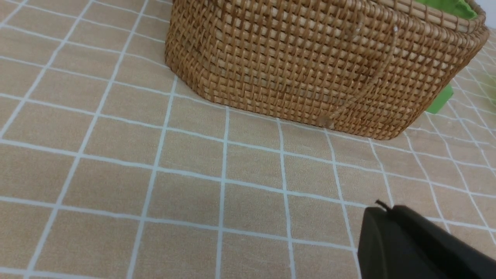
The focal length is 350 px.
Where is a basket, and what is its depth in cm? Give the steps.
Pixel: (310, 66)
Endpoints: (171, 70), (461, 70)
Apparent size = 461 - 171 = 290 px
True size ≈ 24.4 cm
Distance from the camera = focal length * true size / apparent size = 350 * 24.4 / 290 = 29.4 cm
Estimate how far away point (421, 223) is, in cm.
10.3
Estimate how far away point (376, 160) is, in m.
0.32
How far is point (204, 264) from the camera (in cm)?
20.2
